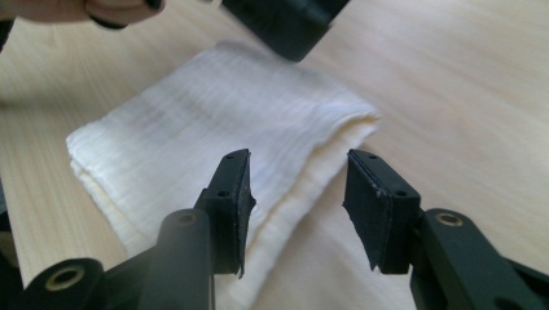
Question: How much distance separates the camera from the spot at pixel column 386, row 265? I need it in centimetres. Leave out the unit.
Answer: 7

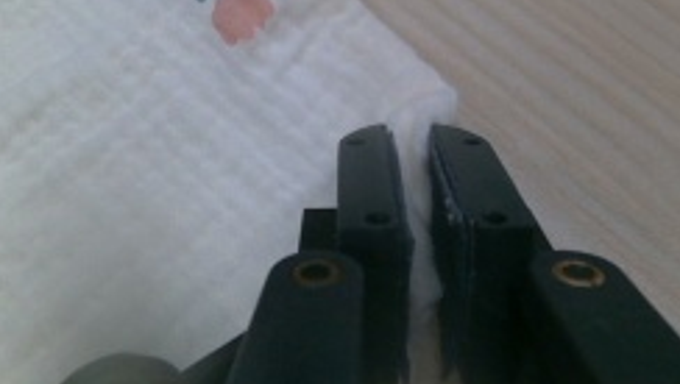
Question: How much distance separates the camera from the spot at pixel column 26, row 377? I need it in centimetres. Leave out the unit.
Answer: 9

